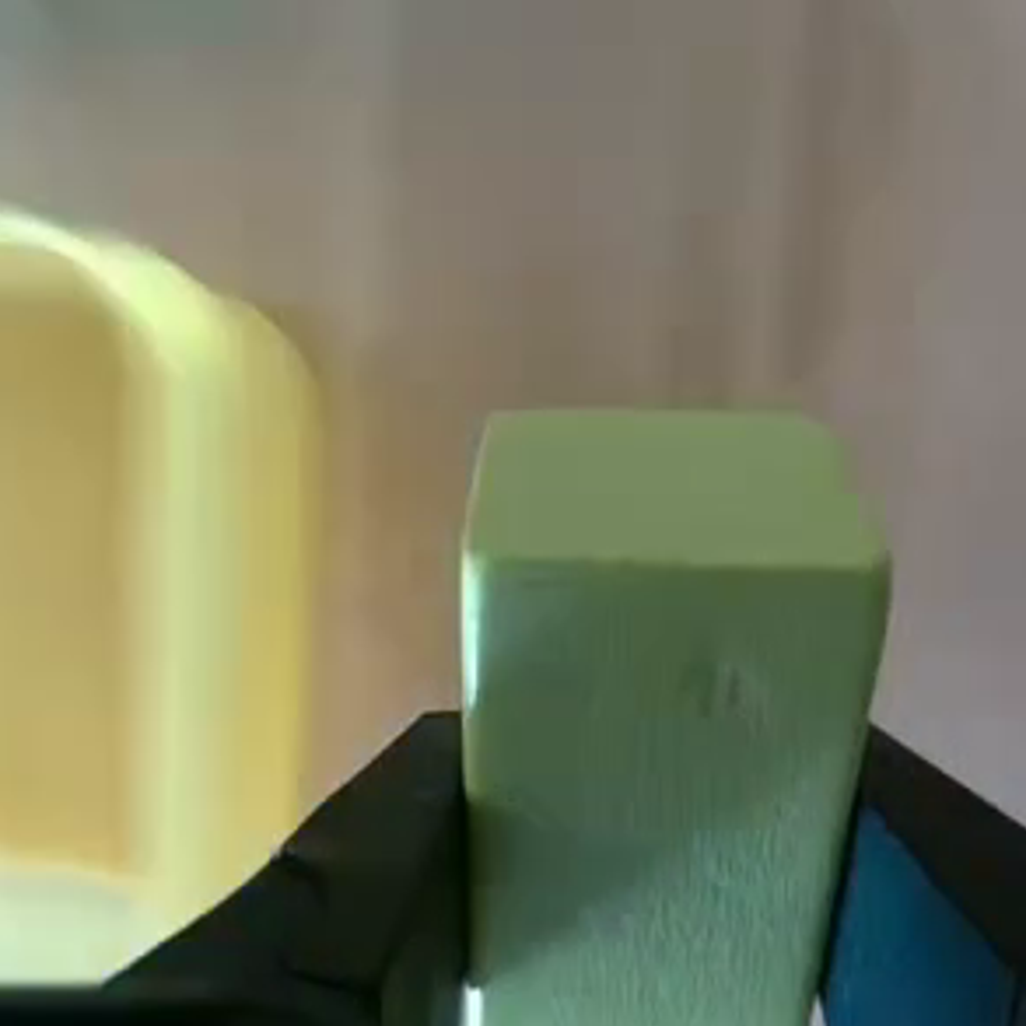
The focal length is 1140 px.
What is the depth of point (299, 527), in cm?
19.2
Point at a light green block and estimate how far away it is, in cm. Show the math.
Position in the image: (674, 586)
Opposite edges: (467, 777), (852, 777)
Size in the image = 852 − 467 = 385 px
True size ≈ 2.8 cm
Distance = focal length × true size / size in the image = 1140 × 2.8 / 385 = 8.3 cm
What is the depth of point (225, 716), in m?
0.201
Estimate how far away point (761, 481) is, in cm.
8.9
